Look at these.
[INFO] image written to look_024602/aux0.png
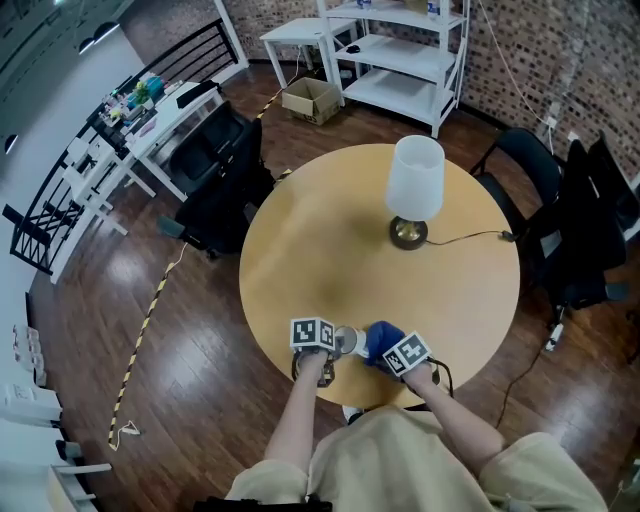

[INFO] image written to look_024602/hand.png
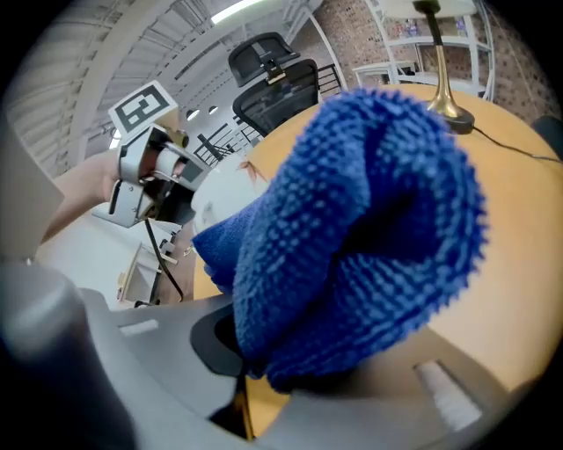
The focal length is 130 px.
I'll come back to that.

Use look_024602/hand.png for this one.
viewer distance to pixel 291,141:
35.4 cm.
